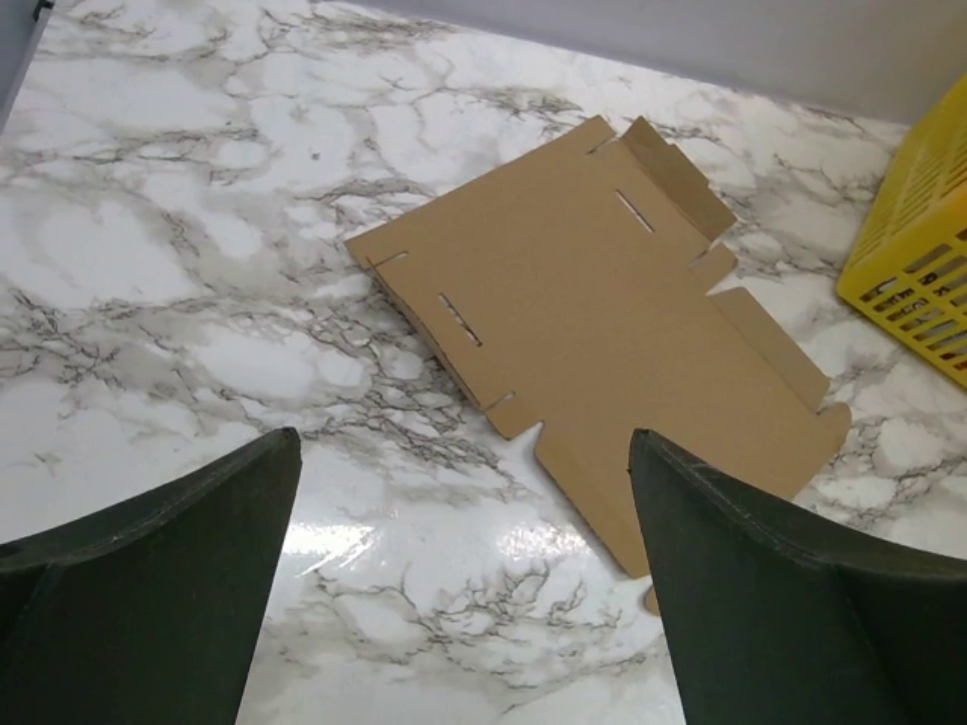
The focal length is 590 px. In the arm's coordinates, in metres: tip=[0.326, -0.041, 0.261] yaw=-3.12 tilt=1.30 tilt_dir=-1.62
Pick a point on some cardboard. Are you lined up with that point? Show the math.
Cardboard: at (555, 280)
Where the gripper would land if lowered straight down: (386, 553)
Offset right in the picture ≈ 0.118 m
Offset up in the picture ≈ 0.211 m
Picture right, in the arm's axes = (cos(yaw), sin(yaw)) = (cos(-3.12), sin(-3.12)) = (-1.000, -0.022)
Picture up, in the arm's axes = (-sin(yaw), cos(yaw)) = (0.022, -1.000)
Move = offset right * picture right + offset up * picture up = 0.118 * (-1.000, -0.022) + 0.211 * (0.022, -1.000) = (-0.113, -0.214) m
Target = tip + move = (0.326, -0.041) + (-0.113, -0.214) = (0.213, -0.255) m
Length of the move = sqrt((-0.113)^2 + (-0.214)^2) = 0.242 m
Lined up (within 0.02 m)? 0.242 >= 0.02, so no
